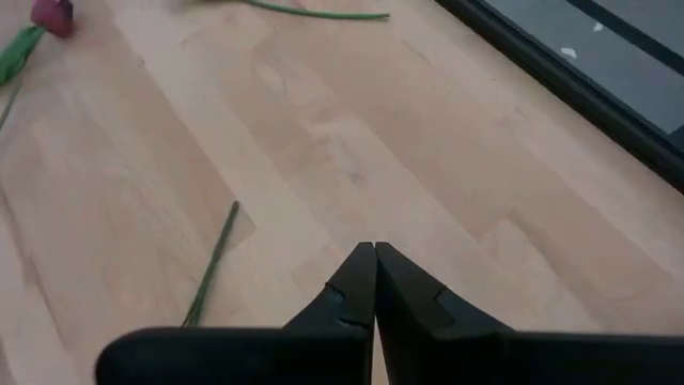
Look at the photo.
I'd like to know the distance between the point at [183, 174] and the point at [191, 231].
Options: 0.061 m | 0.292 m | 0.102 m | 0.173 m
0.061 m
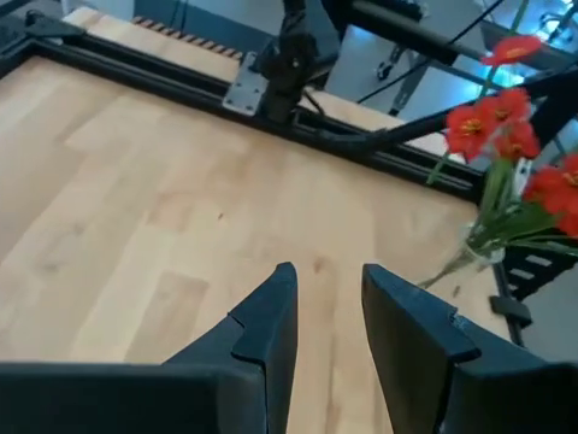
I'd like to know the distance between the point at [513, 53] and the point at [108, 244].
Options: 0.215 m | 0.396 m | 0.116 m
0.396 m
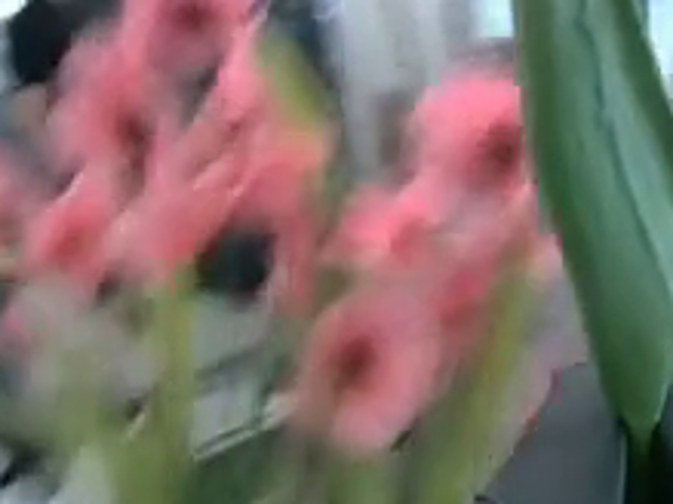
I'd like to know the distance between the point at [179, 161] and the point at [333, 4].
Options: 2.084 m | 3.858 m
3.858 m
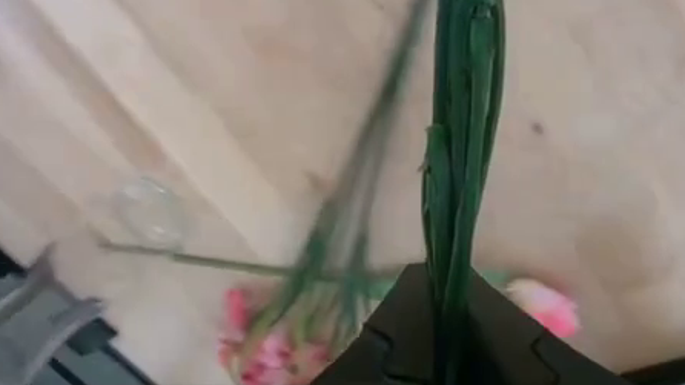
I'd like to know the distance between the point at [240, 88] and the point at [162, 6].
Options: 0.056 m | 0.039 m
0.056 m
